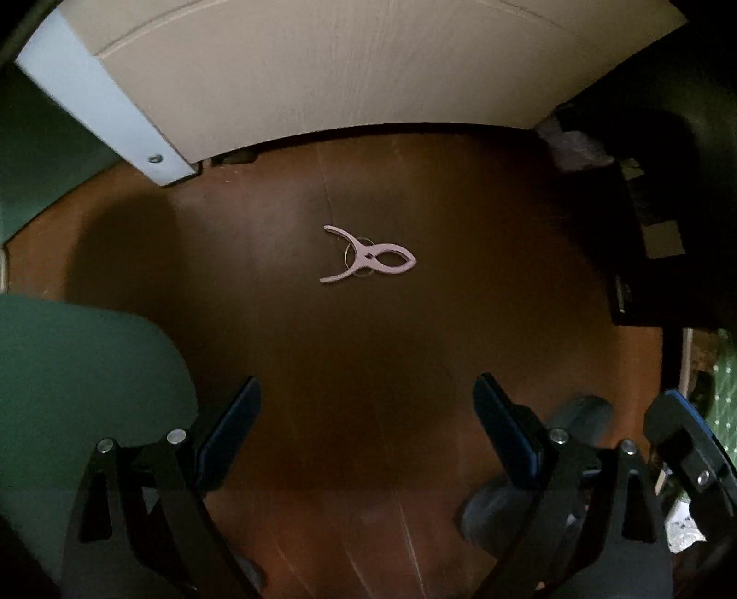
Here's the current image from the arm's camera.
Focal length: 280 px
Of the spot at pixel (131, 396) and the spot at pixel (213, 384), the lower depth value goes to the spot at pixel (131, 396).
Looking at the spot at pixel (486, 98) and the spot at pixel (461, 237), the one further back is the spot at pixel (461, 237).
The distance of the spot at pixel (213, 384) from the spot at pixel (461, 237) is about three hundred twenty-four millimetres.
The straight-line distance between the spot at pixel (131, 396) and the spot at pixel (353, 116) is three hundred nineteen millimetres.
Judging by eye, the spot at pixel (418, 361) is three hundred one millimetres from the camera.
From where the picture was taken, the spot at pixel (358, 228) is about two hundred ninety-four millimetres away.
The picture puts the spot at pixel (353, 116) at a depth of two hundred forty-three millimetres.
